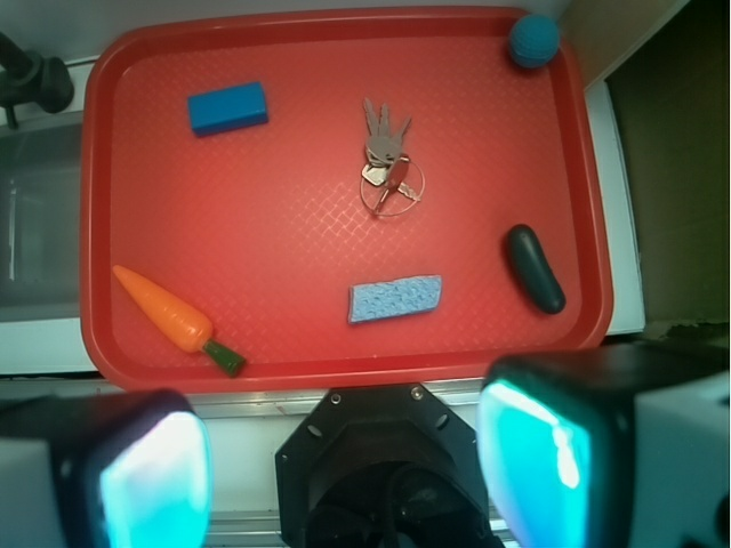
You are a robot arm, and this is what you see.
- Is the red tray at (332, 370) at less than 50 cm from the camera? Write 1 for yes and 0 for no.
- 1
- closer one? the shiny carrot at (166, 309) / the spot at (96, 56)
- I'd say the shiny carrot at (166, 309).
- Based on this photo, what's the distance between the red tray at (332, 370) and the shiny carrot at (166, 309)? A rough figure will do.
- Close to 13 cm.
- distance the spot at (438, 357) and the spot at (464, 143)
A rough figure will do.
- Just about 18 cm.
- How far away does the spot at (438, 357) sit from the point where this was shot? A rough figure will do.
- Depth: 29 cm.
